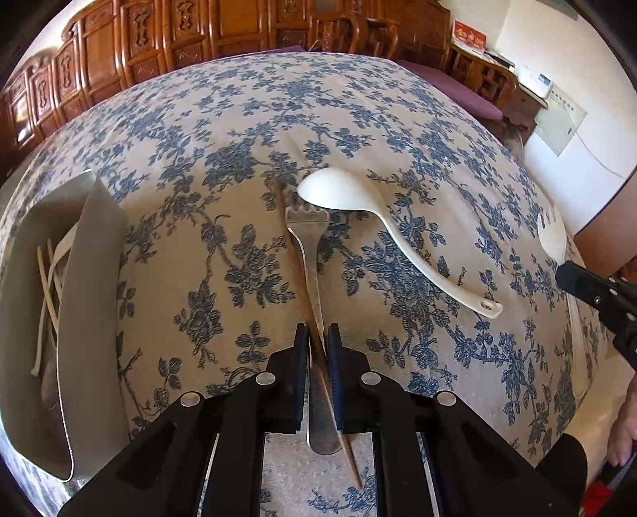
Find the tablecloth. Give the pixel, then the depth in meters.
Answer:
(239, 159), 0.196 meters

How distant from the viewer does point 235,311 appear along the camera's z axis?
0.13 metres

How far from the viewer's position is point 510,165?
261 millimetres

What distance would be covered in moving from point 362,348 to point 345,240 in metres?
0.07

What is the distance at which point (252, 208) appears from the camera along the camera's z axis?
0.17 metres

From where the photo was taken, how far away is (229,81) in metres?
0.30

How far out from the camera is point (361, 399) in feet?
0.24

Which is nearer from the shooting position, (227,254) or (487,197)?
(227,254)

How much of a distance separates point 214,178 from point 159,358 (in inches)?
5.72

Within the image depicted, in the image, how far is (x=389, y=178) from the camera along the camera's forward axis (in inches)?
7.82

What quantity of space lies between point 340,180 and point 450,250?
0.326ft

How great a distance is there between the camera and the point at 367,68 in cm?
37.9

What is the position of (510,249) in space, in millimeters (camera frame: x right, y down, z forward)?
(183, -20, 179)

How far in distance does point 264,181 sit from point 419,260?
0.13 meters

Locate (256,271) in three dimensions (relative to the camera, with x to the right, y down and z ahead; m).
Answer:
(-0.038, 0.001, 0.148)

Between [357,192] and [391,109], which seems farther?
[391,109]

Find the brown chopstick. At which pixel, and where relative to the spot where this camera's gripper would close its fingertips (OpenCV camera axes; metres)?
(296, 270), offset (-0.013, -0.035, 0.018)

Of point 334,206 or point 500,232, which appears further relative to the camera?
point 500,232

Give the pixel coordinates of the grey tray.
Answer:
(95, 278)

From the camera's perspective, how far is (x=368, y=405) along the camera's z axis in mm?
70
